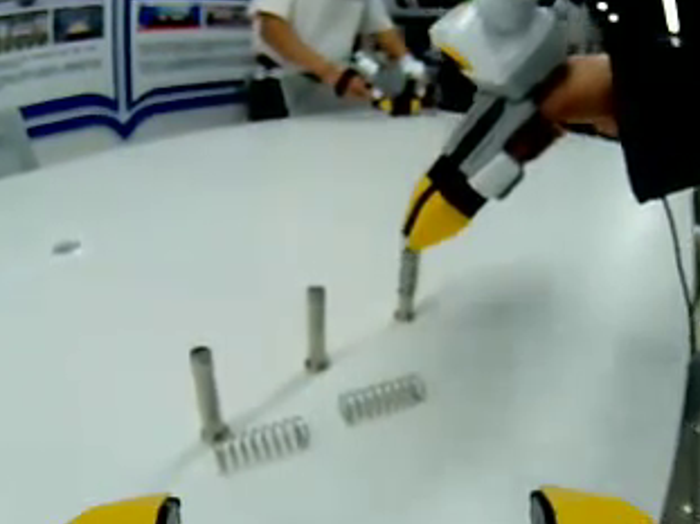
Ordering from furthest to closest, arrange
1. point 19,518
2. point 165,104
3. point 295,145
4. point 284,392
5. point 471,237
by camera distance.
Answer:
1. point 165,104
2. point 295,145
3. point 471,237
4. point 284,392
5. point 19,518

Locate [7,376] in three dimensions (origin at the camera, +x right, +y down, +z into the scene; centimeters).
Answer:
(-25.0, 8.2, 27.6)

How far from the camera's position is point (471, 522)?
20.1 centimetres

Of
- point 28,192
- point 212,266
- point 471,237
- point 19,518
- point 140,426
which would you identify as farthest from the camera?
point 28,192

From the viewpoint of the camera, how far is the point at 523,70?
10.19 inches

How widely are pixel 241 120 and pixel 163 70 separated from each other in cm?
62.0

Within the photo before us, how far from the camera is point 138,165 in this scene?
87.1cm

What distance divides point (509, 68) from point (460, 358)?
198 mm

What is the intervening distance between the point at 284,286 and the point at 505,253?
0.813 ft

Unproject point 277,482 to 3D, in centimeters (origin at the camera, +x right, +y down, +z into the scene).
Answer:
(-3.7, 11.3, 22.4)

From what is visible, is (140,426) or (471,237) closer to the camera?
(140,426)

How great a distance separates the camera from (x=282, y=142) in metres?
1.06

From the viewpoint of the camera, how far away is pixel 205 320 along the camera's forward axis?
36.5cm

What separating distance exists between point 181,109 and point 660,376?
252.1cm

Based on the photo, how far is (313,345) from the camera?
0.30 meters

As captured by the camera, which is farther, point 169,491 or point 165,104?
point 165,104

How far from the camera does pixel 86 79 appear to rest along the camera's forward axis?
188.7cm

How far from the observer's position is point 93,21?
1790mm

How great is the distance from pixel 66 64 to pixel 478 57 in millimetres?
2188

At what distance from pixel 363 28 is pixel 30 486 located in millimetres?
1677

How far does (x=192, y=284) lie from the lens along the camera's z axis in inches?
16.47

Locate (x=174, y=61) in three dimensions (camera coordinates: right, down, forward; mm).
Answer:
(-909, -1049, 2215)

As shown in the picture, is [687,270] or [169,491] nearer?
[169,491]
